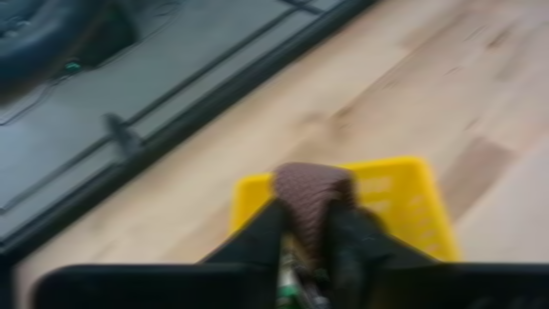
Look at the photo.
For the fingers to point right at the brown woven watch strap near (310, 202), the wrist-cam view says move up.
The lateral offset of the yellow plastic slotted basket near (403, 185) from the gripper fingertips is 0.06 m to the right.
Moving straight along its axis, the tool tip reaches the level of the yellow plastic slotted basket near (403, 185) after 0.05 m.
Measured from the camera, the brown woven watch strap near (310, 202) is 0.09 m away.
